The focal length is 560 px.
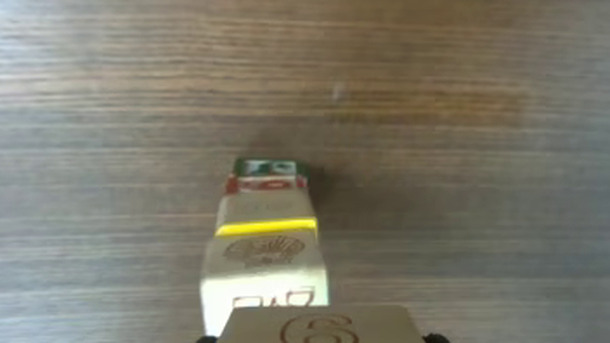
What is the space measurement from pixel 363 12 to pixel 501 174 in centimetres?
9.9

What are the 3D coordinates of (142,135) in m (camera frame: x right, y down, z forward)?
(-0.070, -0.015, 0.246)

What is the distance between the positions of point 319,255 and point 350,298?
13.4 cm

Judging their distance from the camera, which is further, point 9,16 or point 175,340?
point 175,340

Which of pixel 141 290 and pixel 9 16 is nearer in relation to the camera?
pixel 9 16

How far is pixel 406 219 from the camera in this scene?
0.26 m

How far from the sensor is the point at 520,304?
10.95 inches

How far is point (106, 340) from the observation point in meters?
0.27

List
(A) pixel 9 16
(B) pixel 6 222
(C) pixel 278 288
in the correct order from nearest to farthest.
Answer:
1. (C) pixel 278 288
2. (A) pixel 9 16
3. (B) pixel 6 222

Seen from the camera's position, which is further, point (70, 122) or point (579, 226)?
point (579, 226)

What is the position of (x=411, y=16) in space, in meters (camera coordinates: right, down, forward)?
(0.046, -0.067, 0.240)

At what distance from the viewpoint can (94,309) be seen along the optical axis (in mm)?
264

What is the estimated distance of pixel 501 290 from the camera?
10.85 inches

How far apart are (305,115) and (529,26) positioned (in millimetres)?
107

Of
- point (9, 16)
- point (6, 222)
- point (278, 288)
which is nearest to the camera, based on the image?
point (278, 288)

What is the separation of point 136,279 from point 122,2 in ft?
0.40

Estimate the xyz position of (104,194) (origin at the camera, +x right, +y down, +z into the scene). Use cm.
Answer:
(-8.8, 1.0, 25.1)

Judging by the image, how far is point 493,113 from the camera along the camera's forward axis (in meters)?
0.25

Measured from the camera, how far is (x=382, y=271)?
269mm

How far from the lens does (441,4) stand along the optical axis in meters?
0.24

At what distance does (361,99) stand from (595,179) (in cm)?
12.1

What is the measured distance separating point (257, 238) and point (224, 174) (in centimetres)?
10.0

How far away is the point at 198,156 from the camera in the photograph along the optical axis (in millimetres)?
250
